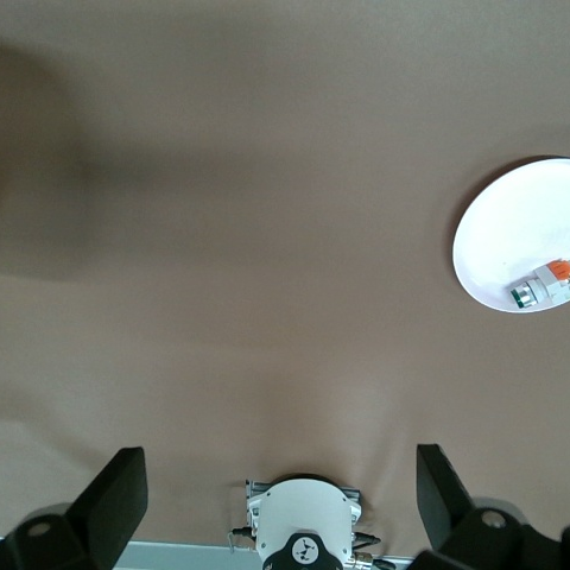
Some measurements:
pointing at the white plate at <555, 208>: required horizontal and vertical move
A) 27.6 centimeters right and 10.5 centimeters down
B) 27.6 centimeters left and 10.5 centimeters up
C) 27.6 centimeters left and 10.5 centimeters down
D) 27.6 centimeters right and 10.5 centimeters up
D) 27.6 centimeters right and 10.5 centimeters up
Does the TCP fall short of the white plate at <555, 208> after 17 centimeters along its heading?
A) Yes
B) No
A) Yes
